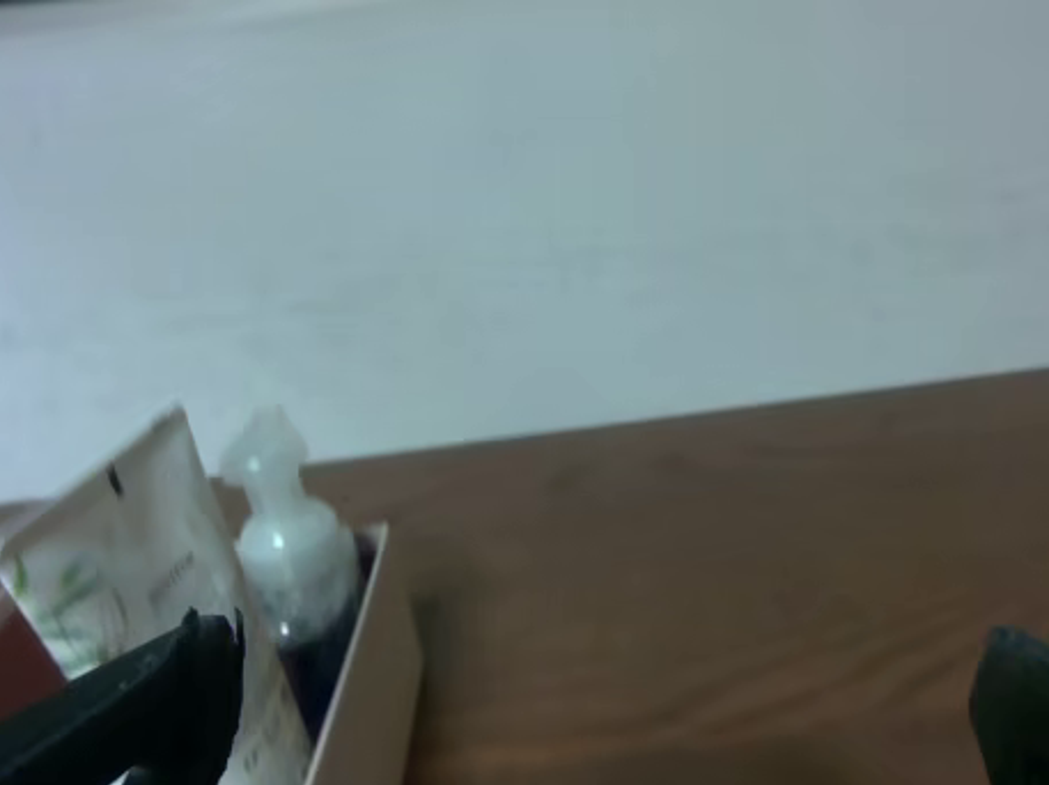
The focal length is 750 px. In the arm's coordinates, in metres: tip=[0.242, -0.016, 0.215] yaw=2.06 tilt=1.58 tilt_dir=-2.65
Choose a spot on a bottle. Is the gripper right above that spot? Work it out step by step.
Bottle: at (297, 542)
Going straight down, the gripper lands: below the image
Offset right in the image ≈ -0.145 m
Offset up in the image ≈ 0.192 m
Image right, in the arm's axes = (cos(yaw), sin(yaw)) = (cos(2.06), sin(2.06)) = (-0.470, 0.883)
Image up, in the arm's axes = (-sin(yaw), cos(yaw)) = (-0.883, -0.470)
Move = offset right × image right + offset up × image up = -0.145 × (-0.470, 0.883) + 0.192 × (-0.883, -0.470) = (-0.101, -0.218) m
Target = tip + move = (0.242, -0.016) + (-0.101, -0.218) = (0.141, -0.234) m
Length of the move = √((-0.101)² + (-0.218)²) = 0.240 m
Lined up (within 0.02 m)? 0.240 ≥ 0.02, so no
